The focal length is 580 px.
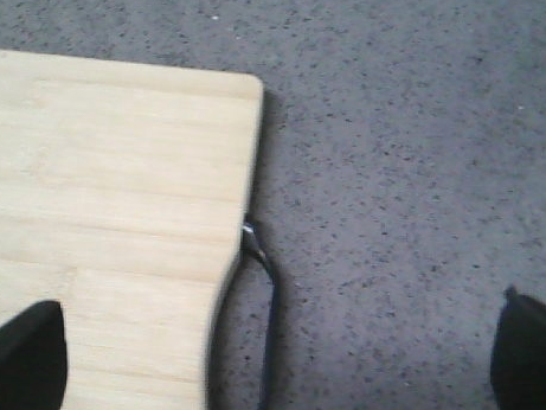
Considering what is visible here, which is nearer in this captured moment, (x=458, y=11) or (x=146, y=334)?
(x=146, y=334)

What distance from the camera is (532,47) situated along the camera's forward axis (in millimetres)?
335

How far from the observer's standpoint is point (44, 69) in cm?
30.6

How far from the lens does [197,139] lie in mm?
283

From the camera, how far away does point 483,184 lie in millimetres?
290

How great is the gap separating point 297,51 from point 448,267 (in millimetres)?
151

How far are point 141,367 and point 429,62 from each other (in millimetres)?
226

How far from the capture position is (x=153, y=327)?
0.781 feet

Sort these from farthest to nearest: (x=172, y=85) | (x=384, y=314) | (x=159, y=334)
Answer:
(x=172, y=85), (x=384, y=314), (x=159, y=334)

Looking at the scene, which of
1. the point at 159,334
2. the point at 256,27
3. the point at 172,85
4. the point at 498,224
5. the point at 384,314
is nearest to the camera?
the point at 159,334

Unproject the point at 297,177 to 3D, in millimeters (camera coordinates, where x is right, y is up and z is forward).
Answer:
(13, 14, 292)

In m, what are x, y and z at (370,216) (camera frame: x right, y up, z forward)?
(0.047, -0.005, 0.281)

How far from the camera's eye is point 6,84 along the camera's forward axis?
30.1cm

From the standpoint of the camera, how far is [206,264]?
0.25 metres

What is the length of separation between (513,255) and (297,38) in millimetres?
171

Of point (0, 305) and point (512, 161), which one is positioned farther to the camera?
point (512, 161)

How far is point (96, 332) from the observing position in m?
0.24

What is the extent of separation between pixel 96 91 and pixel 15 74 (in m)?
0.04

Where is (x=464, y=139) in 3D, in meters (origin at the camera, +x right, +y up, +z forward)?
(0.101, 0.035, 0.303)

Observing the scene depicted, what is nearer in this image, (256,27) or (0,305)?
(0,305)

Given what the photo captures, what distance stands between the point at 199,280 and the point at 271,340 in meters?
0.04

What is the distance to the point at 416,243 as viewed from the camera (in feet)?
0.90

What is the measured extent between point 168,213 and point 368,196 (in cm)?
9.8
